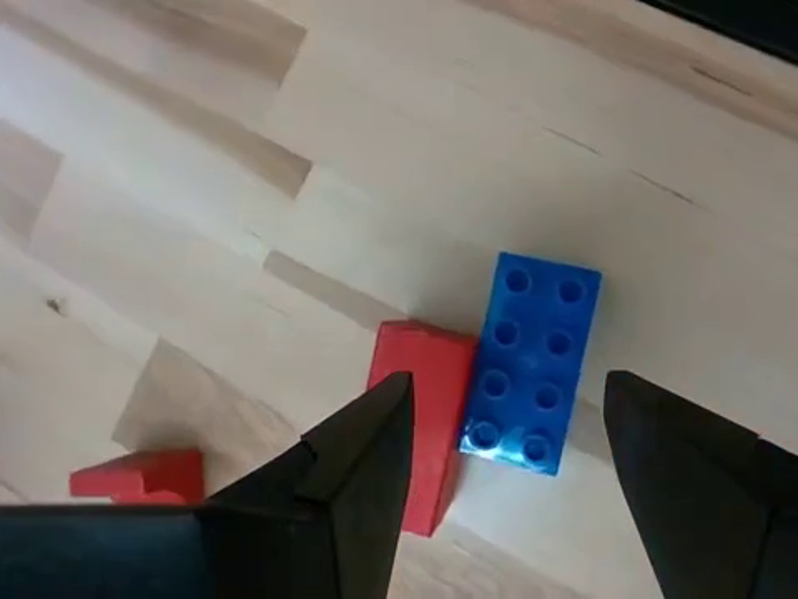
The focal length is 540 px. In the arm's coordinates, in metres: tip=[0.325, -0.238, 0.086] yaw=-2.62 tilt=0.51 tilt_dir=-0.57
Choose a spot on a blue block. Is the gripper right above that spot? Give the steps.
Blue block: pixel (544, 292)
Spot straight below the gripper: (539, 384)
Error right in the image: about 0.001 m
Error up in the image: about 0.028 m
Image right, in the arm's axes = (cos(yaw), sin(yaw)) = (cos(-2.62), sin(-2.62)) = (-0.867, -0.498)
Image up, in the arm's axes = (-sin(yaw), cos(yaw)) = (0.498, -0.867)
Move = error right * image right + error up * image up = 0.001 * (-0.867, -0.498) + 0.028 * (0.498, -0.867) = (0.013, -0.025) m
New position = tip + move = (0.325, -0.238) + (0.013, -0.025) = (0.338, -0.263) m
Length of the move = sqrt(0.013^2 + (-0.025)^2) = 0.028 m
Lined up (within 0.02 m)? 0.028 >= 0.02, so no
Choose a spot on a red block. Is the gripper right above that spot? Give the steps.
Red block: pixel (152, 476)
Spot straight below the gripper: (539, 384)
Error right in the image: about -0.132 m
Error up in the image: about -0.033 m
Image right, in the arm's axes = (cos(yaw), sin(yaw)) = (cos(-2.62), sin(-2.62)) = (-0.867, -0.498)
Image up, in the arm's axes = (-sin(yaw), cos(yaw)) = (0.498, -0.867)
Move = error right * image right + error up * image up = -0.132 * (-0.867, -0.498) + (-0.033) * (0.498, -0.867) = (0.098, 0.094) m
New position = tip + move = (0.325, -0.238) + (0.098, 0.094) = (0.423, -0.144) m
Length of the move = sqrt(0.098^2 + 0.094^2) = 0.136 m
Lined up (within 0.02 m)? 0.136 >= 0.02, so no
